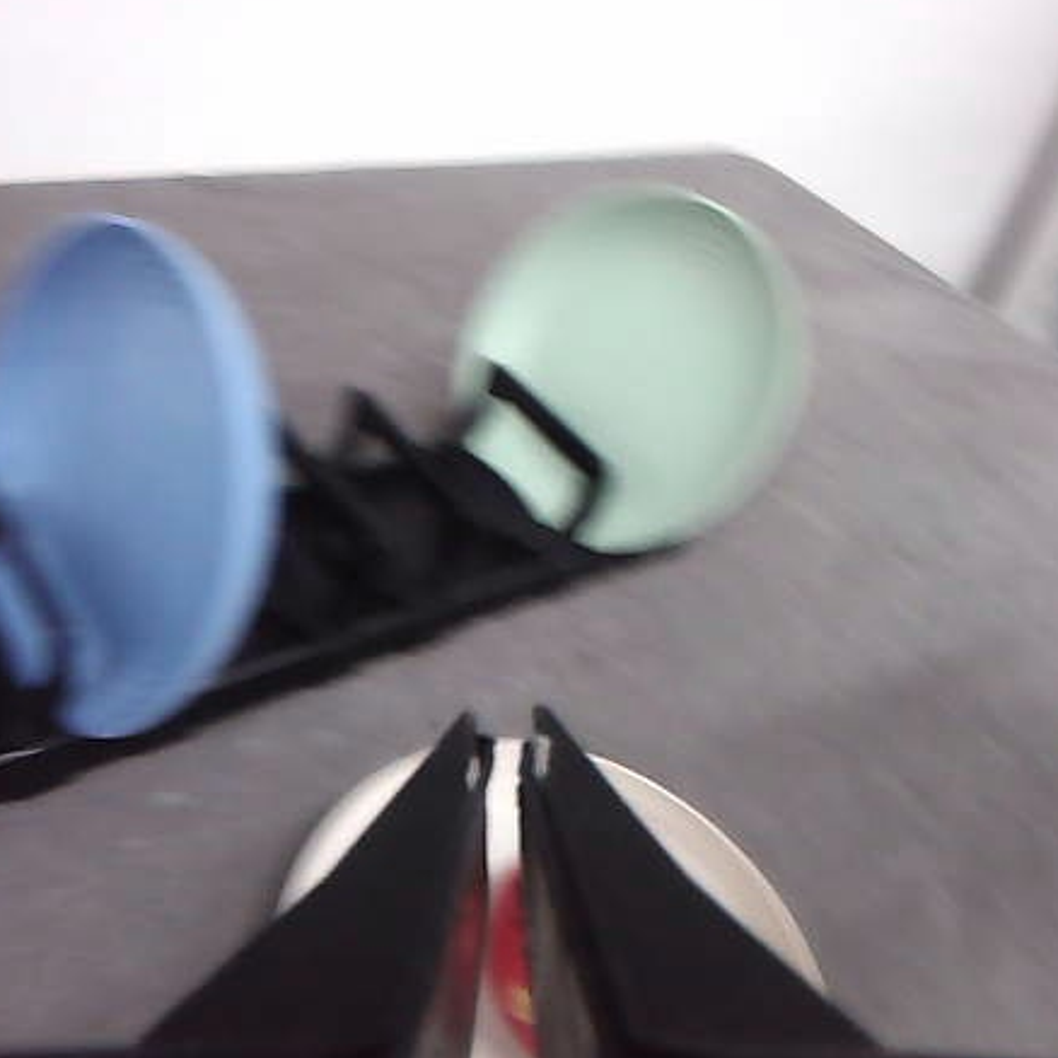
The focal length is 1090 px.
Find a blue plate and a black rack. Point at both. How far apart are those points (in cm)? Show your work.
Blue plate: pixel (121, 411), depth ≈ 46.2 cm
Black rack: pixel (368, 573), depth ≈ 48.2 cm
Gap across the image ≈ 12.3 cm
Depth gap = 48.2 − 46.2 = 2.0 cm
Straight-line distance = √(gap across the image² + depth gap²) = √(12.3² + 2.0²) = 12.5 cm
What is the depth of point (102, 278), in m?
0.454
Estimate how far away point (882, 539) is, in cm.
69.8
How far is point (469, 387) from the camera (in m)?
0.636
